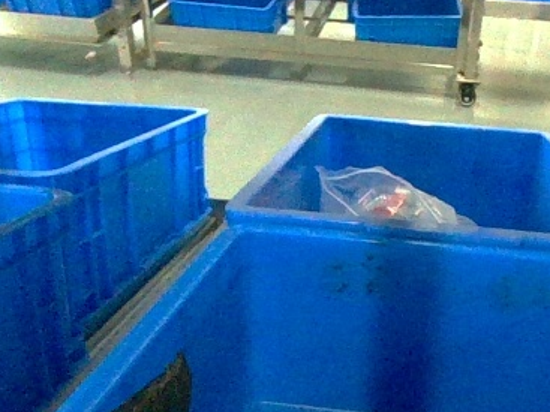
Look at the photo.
Is point (203,188) more distant from the camera than 40 centimeters? Answer in JSON. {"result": true}
Is point (44,348) more distant from the camera than 30 centimeters? Answer in JSON. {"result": true}
Is point (116,283) more distant from the camera than 40 centimeters? Answer in JSON. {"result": true}
Is point (295,294) more distant from the camera than 30 centimeters? Answer in JSON. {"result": true}
Is point (513,220) more distant from the camera than 70 centimeters? Answer in JSON. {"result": true}
Is point (98,182) more distant from the camera than 36 centimeters? Answer in JSON. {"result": true}
How far back from the lens is point (249,387)? I need it in cm. Answer in JSON. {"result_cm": 48.5}
